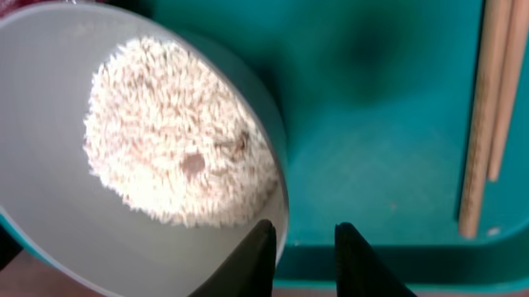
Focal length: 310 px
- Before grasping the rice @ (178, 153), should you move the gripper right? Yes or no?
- No
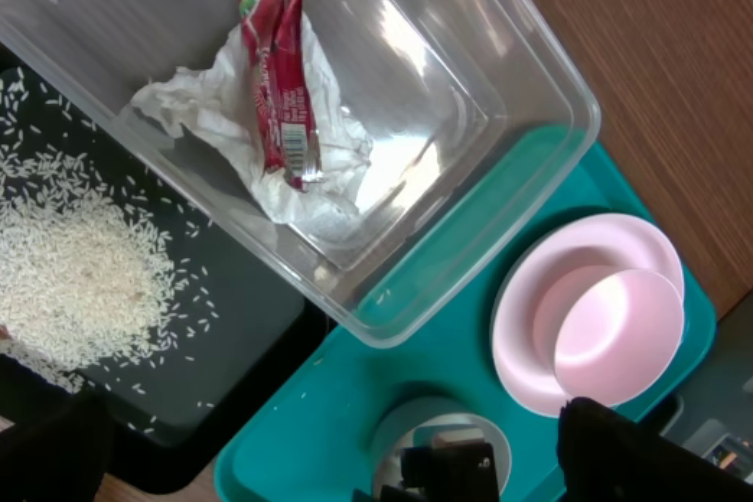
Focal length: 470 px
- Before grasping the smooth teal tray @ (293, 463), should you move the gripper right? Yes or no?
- No
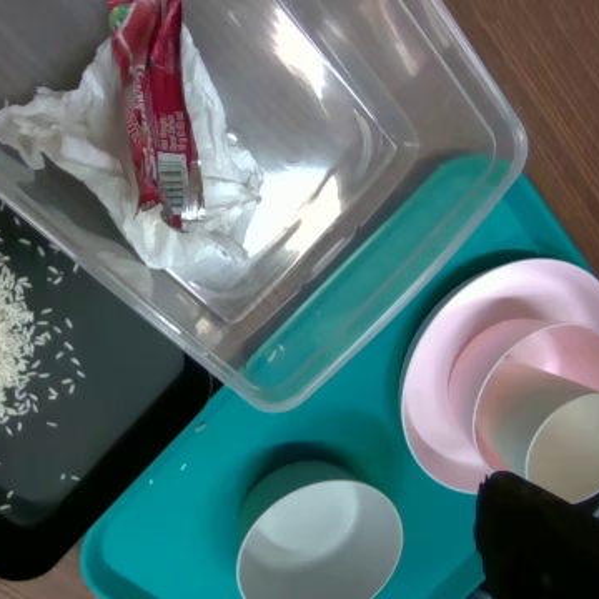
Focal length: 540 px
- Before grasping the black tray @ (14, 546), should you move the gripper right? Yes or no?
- No
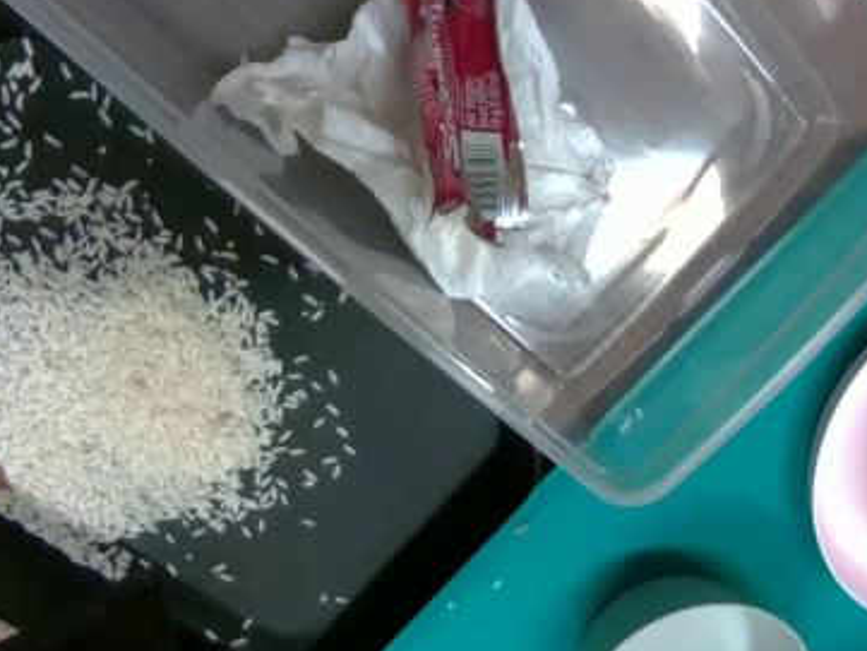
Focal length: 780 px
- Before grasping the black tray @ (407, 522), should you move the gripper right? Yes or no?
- No
